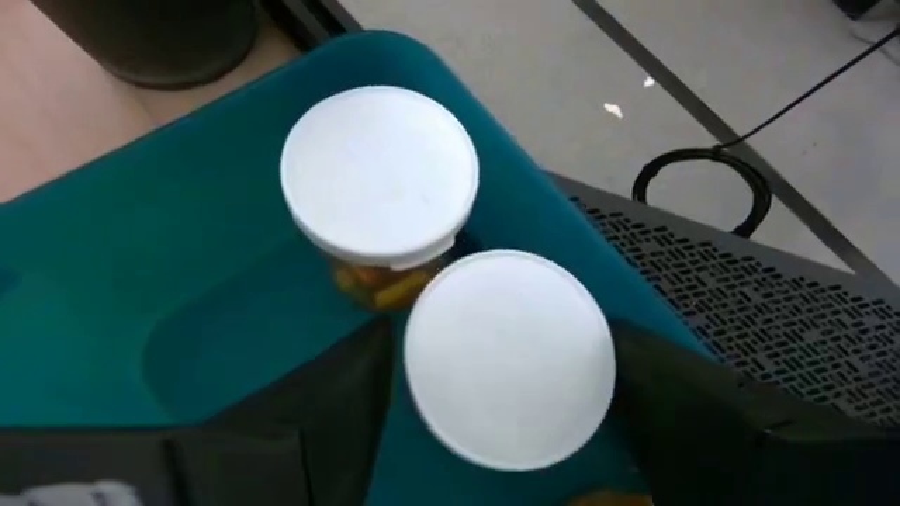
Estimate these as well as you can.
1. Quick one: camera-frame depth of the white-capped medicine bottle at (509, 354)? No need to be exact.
About 9 centimeters.
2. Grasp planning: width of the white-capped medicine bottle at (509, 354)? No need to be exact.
About 4 centimeters.
